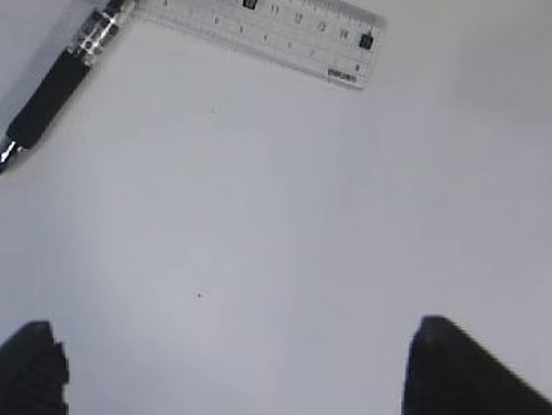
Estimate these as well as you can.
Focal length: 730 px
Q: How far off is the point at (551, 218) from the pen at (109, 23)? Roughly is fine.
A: Straight line: 20 centimetres.
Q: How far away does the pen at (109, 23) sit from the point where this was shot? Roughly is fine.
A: Looks like 26 centimetres.
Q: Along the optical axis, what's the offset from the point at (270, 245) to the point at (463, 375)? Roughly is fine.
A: -20 centimetres.
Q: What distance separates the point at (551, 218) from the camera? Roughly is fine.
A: Its depth is about 32 centimetres.
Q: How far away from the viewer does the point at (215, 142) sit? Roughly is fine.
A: It's roughly 29 centimetres from the lens.
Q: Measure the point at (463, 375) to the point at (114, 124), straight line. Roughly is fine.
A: Approximately 21 centimetres.
